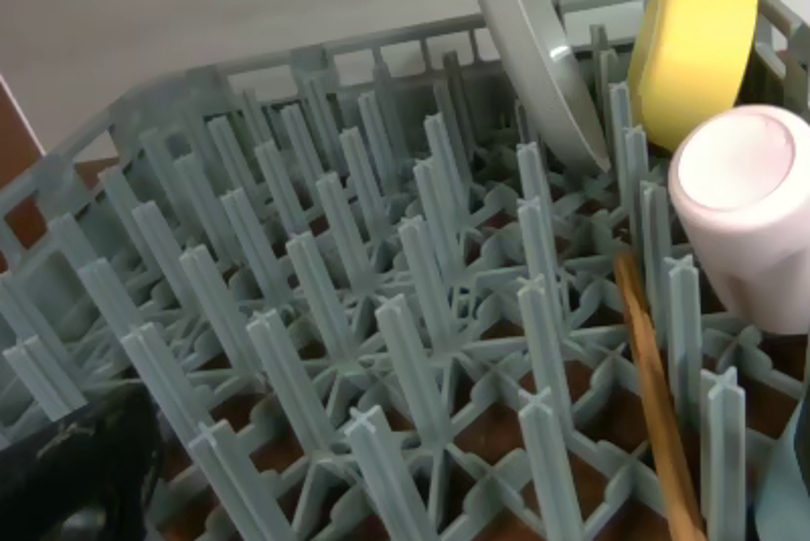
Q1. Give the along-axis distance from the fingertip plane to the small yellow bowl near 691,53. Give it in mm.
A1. 277 millimetres

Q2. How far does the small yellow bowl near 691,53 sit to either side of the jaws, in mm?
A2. right by 112 millimetres

